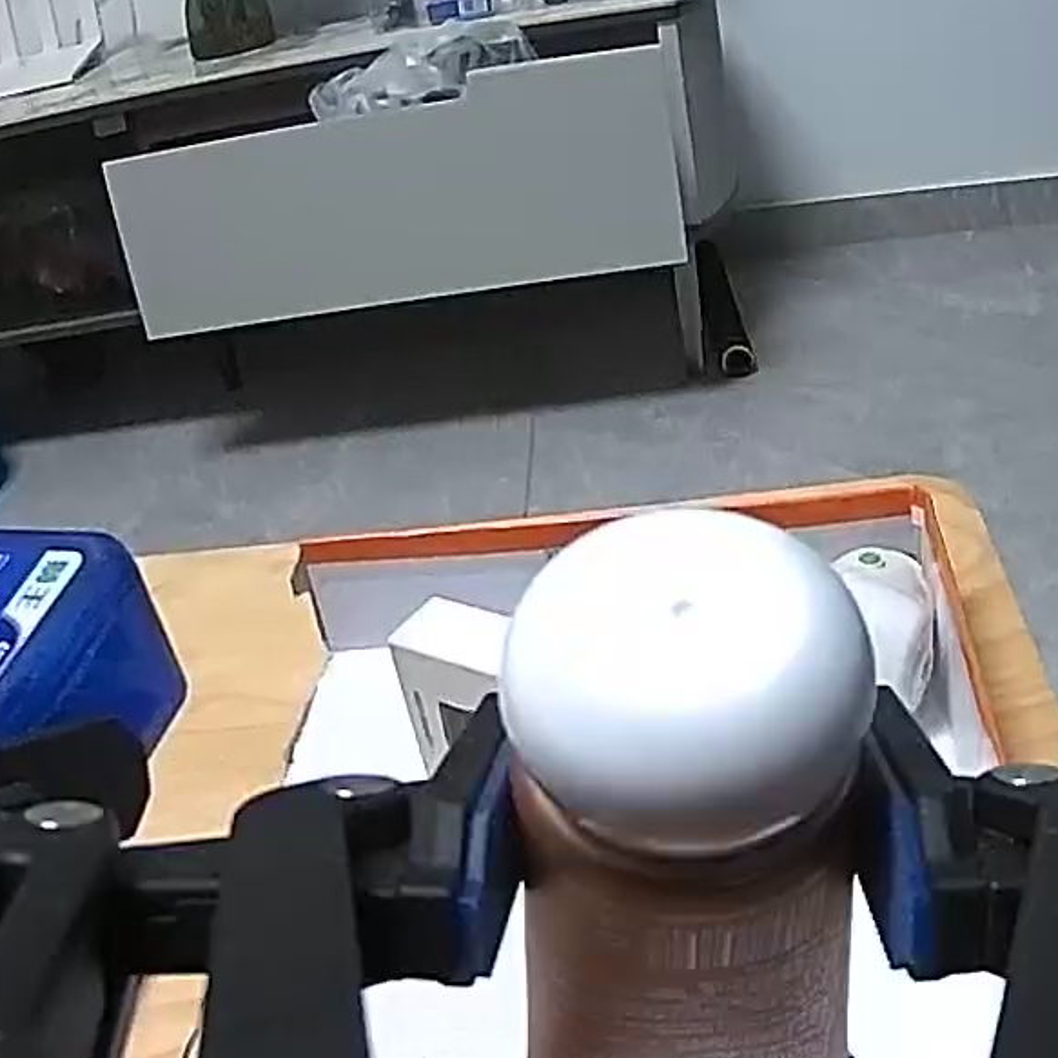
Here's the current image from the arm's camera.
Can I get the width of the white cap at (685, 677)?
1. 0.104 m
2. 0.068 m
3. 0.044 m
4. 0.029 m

4

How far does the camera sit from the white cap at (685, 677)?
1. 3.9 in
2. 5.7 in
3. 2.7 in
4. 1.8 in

1

